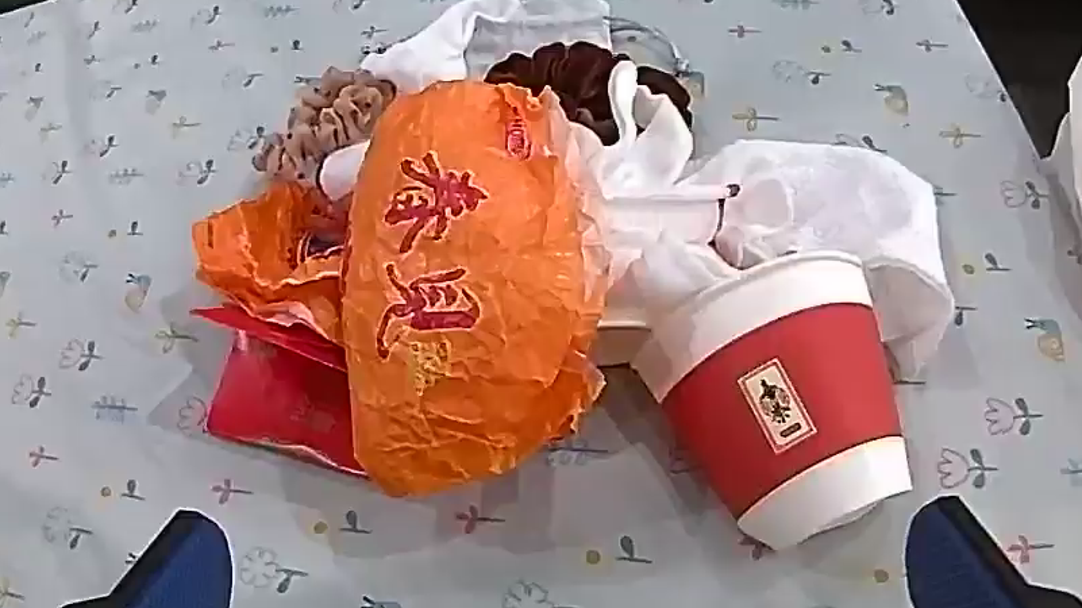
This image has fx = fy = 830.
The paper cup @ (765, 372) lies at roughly 254 millimeters from the camera.
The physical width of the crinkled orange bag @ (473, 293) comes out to 84 millimeters.
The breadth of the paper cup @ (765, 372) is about 73 millimeters.
